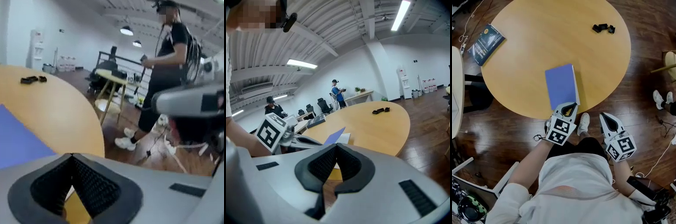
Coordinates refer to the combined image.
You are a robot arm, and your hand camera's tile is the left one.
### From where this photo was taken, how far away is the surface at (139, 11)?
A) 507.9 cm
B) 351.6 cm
B) 351.6 cm

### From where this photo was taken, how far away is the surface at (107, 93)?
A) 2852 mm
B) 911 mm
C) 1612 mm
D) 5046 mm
A) 2852 mm

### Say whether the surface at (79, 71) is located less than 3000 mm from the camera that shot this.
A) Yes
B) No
B) No

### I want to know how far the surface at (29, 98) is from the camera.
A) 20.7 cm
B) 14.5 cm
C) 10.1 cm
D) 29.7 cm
D) 29.7 cm

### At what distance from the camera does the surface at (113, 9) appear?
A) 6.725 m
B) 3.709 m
B) 3.709 m

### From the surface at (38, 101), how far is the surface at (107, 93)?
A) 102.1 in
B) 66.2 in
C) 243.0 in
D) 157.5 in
A) 102.1 in

